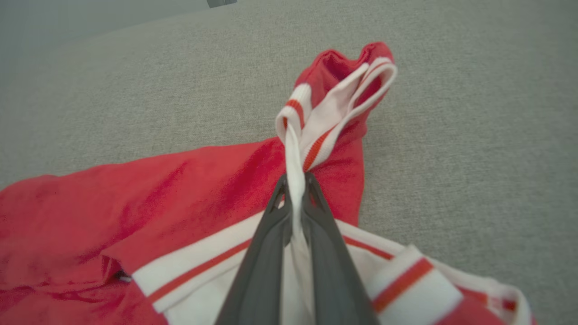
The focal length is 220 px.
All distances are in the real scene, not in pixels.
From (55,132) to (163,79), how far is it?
105mm

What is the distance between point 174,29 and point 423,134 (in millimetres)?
284

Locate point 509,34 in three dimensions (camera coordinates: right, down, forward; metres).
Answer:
(0.187, -0.108, 0.177)

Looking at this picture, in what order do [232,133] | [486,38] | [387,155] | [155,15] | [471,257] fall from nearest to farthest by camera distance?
1. [471,257]
2. [387,155]
3. [232,133]
4. [486,38]
5. [155,15]

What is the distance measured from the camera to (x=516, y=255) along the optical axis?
0.336 feet

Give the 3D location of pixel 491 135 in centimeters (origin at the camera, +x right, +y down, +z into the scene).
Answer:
(12.4, -1.6, 13.2)

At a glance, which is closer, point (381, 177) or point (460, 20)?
point (381, 177)

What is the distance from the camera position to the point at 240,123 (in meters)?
0.159

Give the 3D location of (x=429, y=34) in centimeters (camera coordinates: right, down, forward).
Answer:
(12.1, -10.9, 18.5)

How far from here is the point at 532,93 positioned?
0.144m

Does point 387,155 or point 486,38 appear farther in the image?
point 486,38

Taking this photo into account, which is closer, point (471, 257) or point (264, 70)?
point (471, 257)

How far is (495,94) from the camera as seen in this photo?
14.7 centimetres

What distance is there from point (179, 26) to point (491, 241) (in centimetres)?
34.0

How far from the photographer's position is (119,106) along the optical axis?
0.621 ft

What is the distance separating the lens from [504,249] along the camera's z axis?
10.4cm

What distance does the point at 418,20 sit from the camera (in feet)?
0.648

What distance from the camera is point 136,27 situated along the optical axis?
0.279 metres

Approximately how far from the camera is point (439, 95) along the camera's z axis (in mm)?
151

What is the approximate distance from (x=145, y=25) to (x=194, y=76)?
0.168 m

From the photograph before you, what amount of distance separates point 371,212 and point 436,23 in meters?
0.190

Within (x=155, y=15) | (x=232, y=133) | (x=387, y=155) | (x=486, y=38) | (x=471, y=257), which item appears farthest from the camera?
(x=155, y=15)

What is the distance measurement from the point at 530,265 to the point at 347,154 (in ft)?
0.335
